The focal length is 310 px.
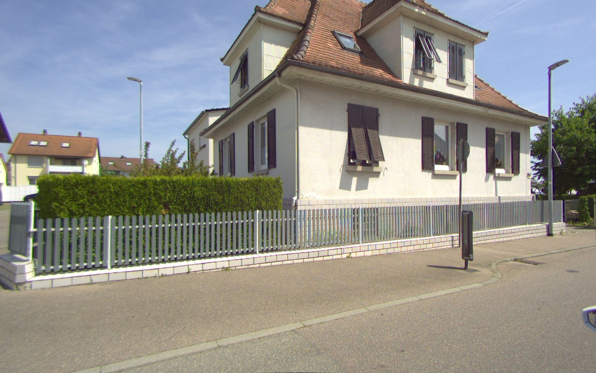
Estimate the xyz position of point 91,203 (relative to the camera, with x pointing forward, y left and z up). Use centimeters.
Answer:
(536, 367, -25)

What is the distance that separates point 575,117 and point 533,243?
15.2 metres

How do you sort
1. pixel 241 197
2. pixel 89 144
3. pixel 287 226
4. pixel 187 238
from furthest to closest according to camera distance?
pixel 89 144 > pixel 287 226 > pixel 241 197 > pixel 187 238

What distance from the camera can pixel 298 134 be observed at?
7724 millimetres

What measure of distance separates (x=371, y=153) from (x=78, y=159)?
5378 centimetres

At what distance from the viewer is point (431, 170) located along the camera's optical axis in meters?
10.2

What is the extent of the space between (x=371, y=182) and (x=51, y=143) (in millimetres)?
56744

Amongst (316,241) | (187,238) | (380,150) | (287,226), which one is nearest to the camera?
(187,238)

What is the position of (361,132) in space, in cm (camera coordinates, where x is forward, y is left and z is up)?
(874, -175, 153)

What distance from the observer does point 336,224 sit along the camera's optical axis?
7.98 m

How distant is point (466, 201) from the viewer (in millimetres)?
9601

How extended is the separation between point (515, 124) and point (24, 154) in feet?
193

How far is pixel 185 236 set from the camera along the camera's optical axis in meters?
5.99

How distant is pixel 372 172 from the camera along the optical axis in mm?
8956

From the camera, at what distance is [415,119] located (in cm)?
992

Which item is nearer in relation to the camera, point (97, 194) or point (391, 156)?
point (97, 194)

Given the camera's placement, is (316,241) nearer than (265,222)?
No

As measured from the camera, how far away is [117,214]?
17.8 ft

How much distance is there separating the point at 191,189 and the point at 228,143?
6.73 meters

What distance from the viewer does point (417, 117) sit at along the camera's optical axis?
992 cm

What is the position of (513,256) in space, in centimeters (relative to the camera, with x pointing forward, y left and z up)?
(767, -536, -163)

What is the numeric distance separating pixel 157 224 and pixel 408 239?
20.1ft

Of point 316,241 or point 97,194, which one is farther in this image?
point 316,241
